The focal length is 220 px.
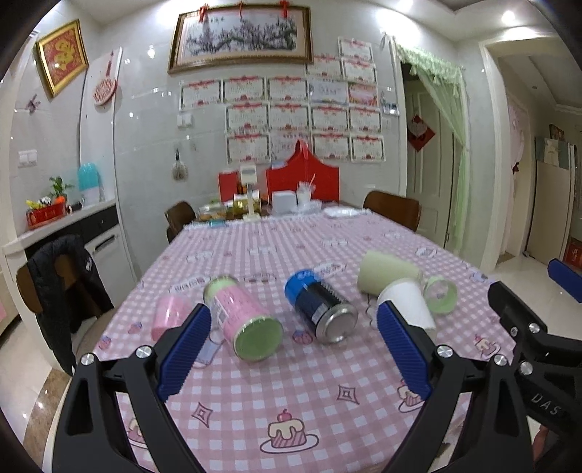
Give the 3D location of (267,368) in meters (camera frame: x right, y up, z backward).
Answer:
(-0.030, -0.154, -0.243)

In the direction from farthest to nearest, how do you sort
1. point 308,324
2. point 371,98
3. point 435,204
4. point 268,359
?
point 435,204, point 371,98, point 308,324, point 268,359

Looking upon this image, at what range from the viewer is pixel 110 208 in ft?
3.613

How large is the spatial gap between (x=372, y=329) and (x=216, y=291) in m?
0.233

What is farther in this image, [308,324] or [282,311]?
[282,311]

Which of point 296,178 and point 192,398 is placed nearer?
point 192,398

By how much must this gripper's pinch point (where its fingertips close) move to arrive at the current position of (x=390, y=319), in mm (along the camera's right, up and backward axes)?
(47, -2, 35)

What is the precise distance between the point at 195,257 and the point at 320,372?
46.8 centimetres

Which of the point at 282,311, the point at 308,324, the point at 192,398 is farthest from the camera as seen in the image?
the point at 282,311

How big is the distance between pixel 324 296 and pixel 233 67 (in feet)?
4.875

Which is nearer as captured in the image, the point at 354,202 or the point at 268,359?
the point at 268,359

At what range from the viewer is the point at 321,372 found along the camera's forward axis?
236 mm

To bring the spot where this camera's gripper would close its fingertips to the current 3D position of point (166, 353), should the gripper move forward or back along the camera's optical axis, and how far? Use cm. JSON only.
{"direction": "back", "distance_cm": 6.2}

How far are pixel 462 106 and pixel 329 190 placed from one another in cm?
172.8

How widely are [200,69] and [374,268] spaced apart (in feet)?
5.001

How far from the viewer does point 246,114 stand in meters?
1.205

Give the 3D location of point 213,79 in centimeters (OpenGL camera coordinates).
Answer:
(-50.0, 103.7, -107.4)

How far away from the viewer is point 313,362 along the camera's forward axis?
251mm

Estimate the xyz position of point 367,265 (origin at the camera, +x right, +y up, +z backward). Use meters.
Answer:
(0.124, -0.037, -0.355)

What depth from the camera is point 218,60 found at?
1.018m

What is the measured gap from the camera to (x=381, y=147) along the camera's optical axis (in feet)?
4.693

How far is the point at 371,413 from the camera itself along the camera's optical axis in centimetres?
17.2

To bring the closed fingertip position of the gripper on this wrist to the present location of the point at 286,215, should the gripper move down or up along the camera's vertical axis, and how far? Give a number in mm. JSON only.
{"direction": "up", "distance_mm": 151}

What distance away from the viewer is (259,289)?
42.2 cm

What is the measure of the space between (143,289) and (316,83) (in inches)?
58.47

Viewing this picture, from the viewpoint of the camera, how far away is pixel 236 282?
327 mm

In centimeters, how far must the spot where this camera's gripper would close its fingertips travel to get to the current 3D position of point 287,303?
25.6
